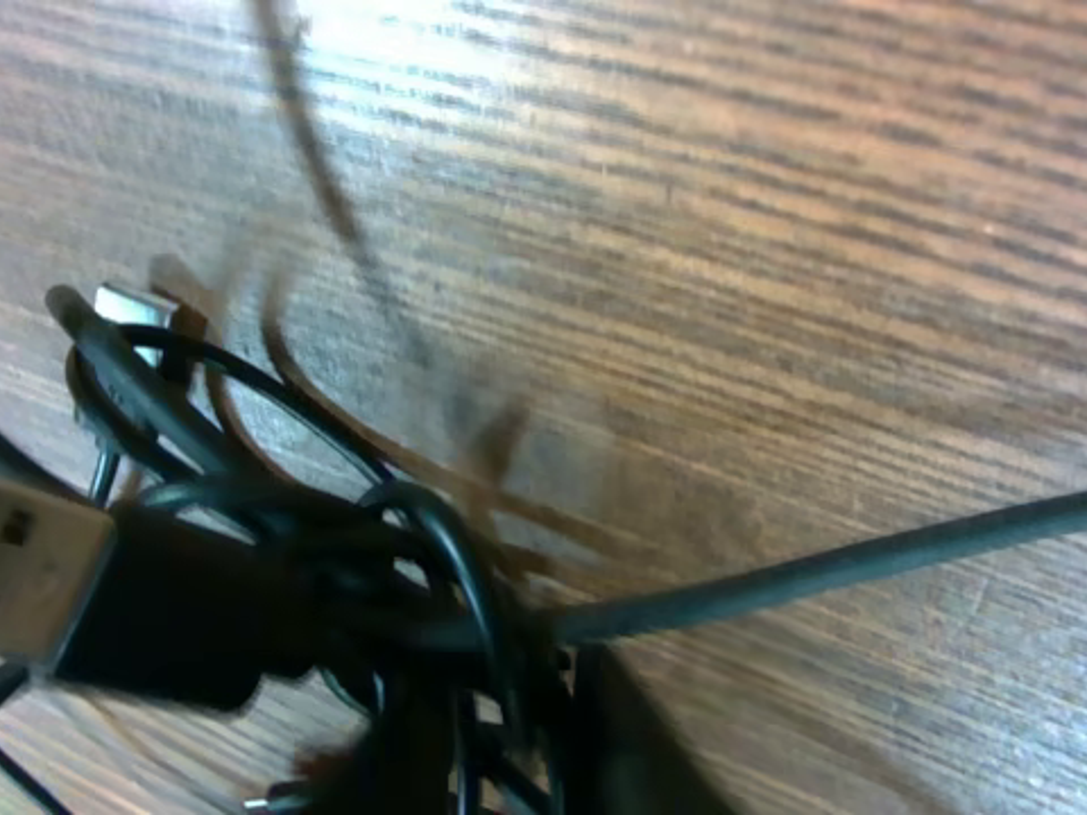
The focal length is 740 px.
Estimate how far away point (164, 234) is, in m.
0.120
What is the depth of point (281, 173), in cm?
10.9
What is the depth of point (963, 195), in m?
0.081
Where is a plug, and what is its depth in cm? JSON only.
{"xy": [118, 598], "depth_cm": 8.1}
